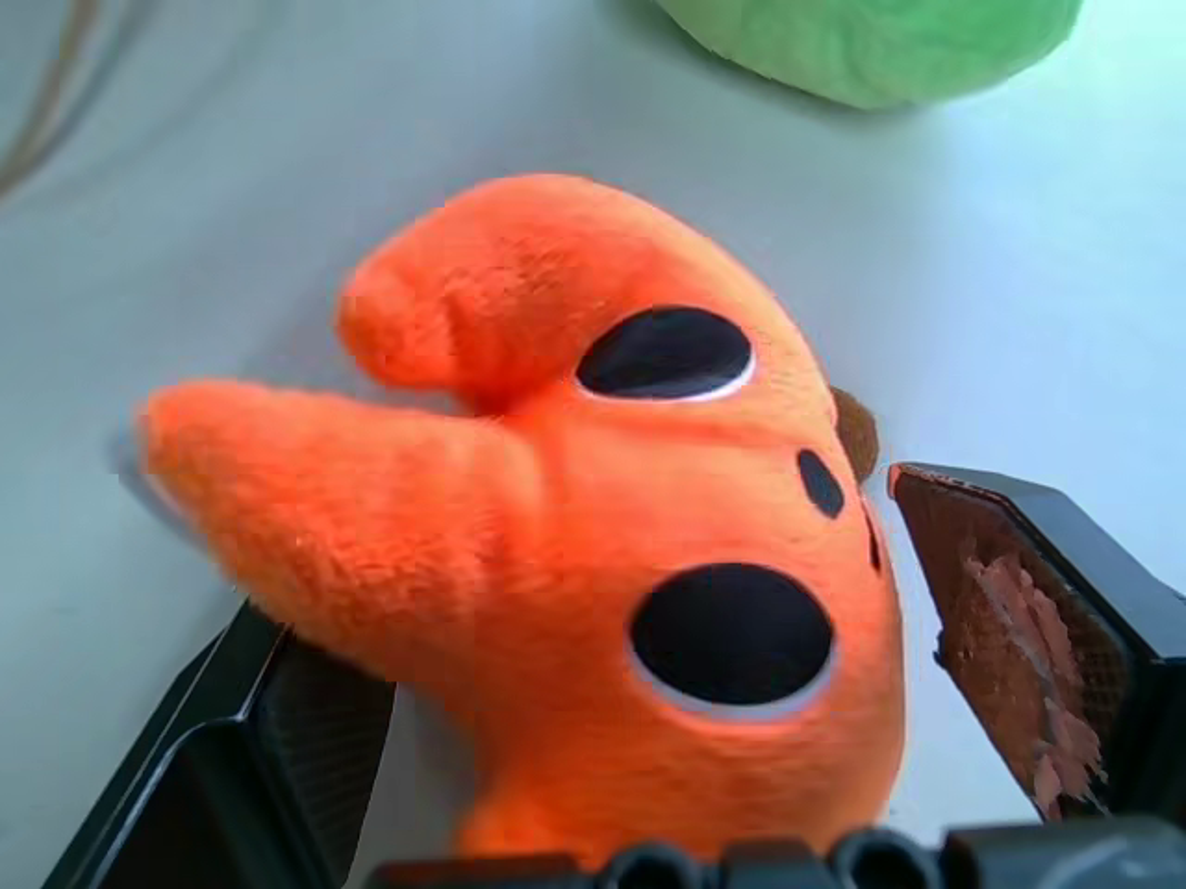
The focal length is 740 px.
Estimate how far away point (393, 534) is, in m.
0.064
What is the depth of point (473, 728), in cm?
6.8
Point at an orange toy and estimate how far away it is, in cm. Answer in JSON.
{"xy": [612, 538], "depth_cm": 6.5}
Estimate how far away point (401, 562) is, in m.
0.063
